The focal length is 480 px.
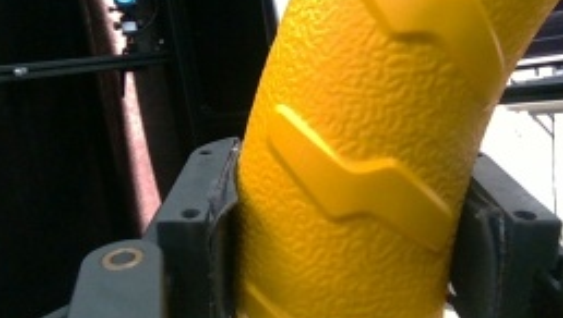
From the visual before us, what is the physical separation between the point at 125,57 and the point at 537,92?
1104 millimetres

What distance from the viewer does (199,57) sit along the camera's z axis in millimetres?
1571

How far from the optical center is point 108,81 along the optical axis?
143.8cm

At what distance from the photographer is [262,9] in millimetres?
1361

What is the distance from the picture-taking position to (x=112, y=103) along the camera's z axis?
1453mm

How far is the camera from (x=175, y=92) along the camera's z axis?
1.587 metres

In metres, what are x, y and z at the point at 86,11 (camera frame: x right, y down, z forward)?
(-0.563, -0.427, 1.377)

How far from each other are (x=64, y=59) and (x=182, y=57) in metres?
0.356

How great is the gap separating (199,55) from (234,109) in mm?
217

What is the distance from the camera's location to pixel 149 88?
1.554 m

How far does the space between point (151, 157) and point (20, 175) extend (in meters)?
0.415

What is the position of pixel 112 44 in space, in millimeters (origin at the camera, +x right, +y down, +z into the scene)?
(-511, -348, 1444)

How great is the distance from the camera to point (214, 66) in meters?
1.549

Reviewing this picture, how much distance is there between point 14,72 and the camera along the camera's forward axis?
1140 millimetres

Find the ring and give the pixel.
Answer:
(369, 160)
